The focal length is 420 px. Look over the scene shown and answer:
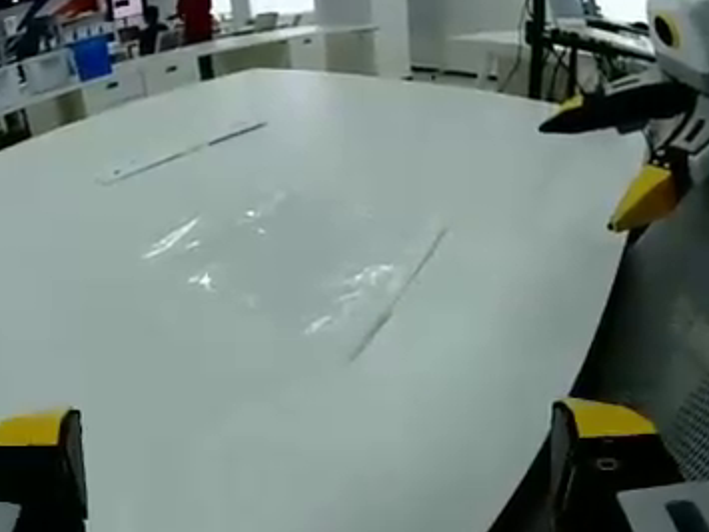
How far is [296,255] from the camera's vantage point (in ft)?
1.148

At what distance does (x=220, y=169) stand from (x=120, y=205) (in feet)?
0.465

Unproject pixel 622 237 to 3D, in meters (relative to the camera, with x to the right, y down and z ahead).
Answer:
(0.254, -0.020, 0.343)

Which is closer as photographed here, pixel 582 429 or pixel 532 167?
pixel 582 429

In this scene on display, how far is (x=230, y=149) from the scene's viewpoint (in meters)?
0.590

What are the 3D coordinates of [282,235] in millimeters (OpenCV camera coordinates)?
(-65, -28, 380)

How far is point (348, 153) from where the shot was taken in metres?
0.544

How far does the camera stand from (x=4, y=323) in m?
0.270

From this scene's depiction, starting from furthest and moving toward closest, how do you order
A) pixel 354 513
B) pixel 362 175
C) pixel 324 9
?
1. pixel 324 9
2. pixel 362 175
3. pixel 354 513

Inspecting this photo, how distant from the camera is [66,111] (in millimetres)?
2115

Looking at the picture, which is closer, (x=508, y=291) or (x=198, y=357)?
(x=198, y=357)

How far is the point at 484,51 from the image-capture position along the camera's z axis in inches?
79.26

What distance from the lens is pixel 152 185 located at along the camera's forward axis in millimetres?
495

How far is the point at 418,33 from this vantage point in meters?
4.501

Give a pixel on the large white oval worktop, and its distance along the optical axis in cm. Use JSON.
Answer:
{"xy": [64, 315], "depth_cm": 28.5}

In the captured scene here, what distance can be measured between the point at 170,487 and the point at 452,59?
5038mm

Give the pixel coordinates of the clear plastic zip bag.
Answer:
(294, 265)

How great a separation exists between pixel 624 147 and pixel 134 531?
2.359ft

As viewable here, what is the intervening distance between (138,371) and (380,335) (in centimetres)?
15.9
